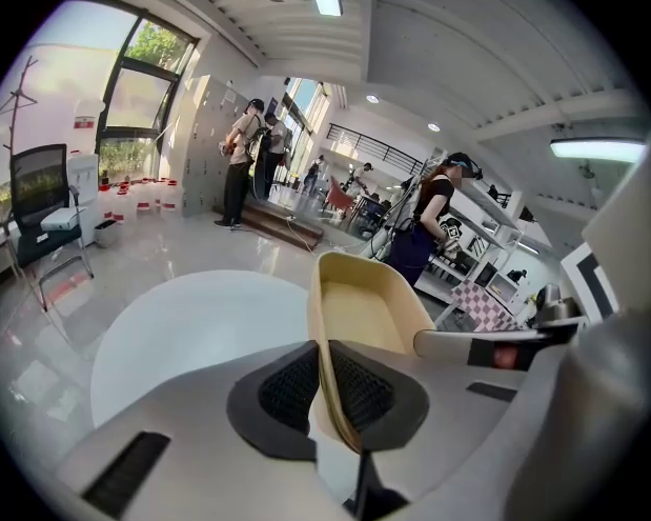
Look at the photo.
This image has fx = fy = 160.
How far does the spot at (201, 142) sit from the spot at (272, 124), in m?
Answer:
About 1.412 meters.
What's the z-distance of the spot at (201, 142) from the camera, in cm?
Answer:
About 136.0 centimeters.
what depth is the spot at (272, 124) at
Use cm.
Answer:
About 222.4 centimeters.
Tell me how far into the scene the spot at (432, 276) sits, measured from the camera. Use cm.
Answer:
About 277.8 centimeters.
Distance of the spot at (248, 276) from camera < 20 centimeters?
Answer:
No.
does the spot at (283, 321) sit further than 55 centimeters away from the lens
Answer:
No.
